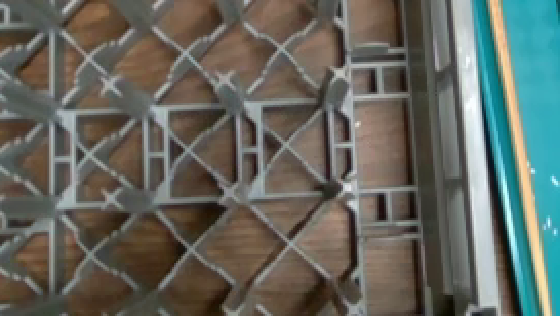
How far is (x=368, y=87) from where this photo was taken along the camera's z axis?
1.242 feet

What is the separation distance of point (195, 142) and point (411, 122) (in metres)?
0.12

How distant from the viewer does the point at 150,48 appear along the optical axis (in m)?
0.39

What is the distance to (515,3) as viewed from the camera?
393 millimetres

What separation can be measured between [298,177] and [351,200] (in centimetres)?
3.2

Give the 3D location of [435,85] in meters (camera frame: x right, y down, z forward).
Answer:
(0.077, -0.036, 0.325)

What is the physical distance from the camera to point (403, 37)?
14.90 inches

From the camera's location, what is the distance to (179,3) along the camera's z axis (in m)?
0.39

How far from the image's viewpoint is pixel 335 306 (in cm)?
36.7

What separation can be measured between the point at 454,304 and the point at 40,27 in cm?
26.6

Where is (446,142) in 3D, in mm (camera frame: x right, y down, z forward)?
(80, -8, 320)

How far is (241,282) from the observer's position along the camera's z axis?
0.37m

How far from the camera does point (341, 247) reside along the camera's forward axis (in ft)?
1.22

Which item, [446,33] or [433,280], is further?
[433,280]

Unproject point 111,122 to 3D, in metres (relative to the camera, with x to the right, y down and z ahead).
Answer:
(-0.094, -0.021, 0.380)

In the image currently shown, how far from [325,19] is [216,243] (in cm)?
14.0

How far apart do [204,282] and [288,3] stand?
16.5 centimetres

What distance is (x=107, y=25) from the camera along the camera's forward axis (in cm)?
38.7

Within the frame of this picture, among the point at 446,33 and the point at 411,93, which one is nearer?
the point at 446,33

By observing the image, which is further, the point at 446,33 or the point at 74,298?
the point at 74,298

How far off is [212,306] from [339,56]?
157 mm
